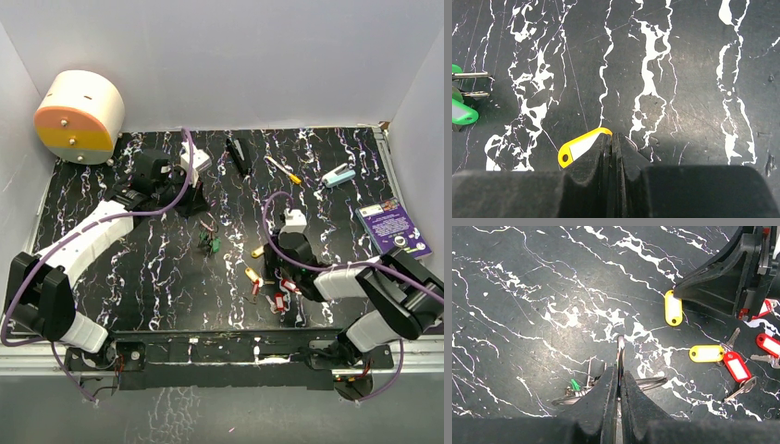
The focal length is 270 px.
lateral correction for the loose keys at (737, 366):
right by 15 centimeters
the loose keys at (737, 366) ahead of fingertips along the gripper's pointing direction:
11 centimeters
